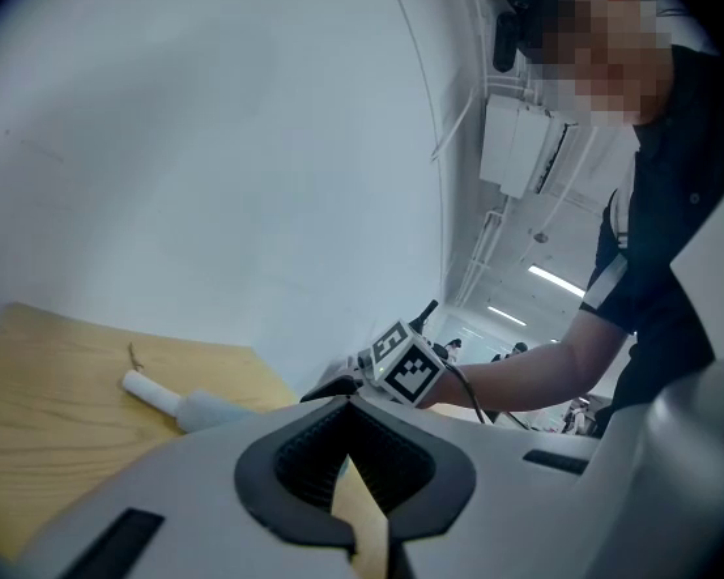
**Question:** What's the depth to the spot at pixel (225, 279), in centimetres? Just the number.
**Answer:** 41.4

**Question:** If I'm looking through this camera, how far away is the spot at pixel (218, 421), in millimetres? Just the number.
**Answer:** 200

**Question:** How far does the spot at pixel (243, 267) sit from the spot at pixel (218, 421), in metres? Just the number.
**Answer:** 0.360

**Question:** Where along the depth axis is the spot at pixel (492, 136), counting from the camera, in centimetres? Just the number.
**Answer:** 133.8

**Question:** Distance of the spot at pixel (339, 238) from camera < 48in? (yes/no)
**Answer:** Yes

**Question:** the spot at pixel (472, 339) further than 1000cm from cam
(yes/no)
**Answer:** No

